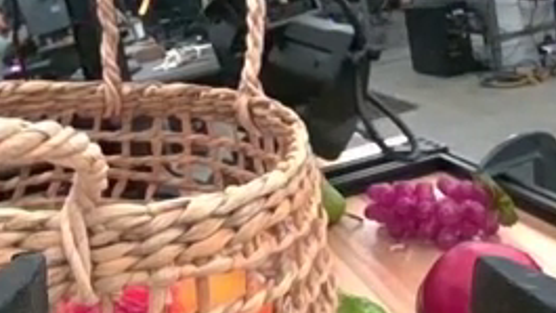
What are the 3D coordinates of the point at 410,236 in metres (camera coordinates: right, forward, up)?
(0.122, 0.649, -0.075)

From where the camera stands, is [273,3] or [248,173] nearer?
[248,173]

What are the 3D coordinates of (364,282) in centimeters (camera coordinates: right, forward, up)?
(7.1, 58.2, -10.7)

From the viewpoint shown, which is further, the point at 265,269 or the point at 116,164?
the point at 116,164

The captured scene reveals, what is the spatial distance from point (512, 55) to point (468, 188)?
15.709 ft

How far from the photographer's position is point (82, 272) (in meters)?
0.23

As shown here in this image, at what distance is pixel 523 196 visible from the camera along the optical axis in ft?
2.19

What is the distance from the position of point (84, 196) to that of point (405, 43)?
5.78m

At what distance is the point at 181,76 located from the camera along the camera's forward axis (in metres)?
1.06

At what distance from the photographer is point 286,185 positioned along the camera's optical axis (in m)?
0.29

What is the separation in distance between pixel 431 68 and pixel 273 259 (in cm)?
531.7

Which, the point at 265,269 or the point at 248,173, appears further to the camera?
the point at 248,173

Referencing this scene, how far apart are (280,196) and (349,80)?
10.58 inches

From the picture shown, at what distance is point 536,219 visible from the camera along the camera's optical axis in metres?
0.64

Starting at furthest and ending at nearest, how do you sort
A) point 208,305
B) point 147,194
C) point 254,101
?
1. point 147,194
2. point 254,101
3. point 208,305

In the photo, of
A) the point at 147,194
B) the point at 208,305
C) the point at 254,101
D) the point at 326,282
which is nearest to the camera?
the point at 208,305

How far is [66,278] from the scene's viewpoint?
0.24 metres

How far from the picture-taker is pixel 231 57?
1.856 feet

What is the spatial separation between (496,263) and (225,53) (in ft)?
1.59

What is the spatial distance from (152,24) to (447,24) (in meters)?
4.01

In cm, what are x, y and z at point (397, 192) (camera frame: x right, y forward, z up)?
(11.1, 65.4, -3.4)

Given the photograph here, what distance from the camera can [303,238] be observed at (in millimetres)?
310

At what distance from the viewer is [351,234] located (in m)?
0.69
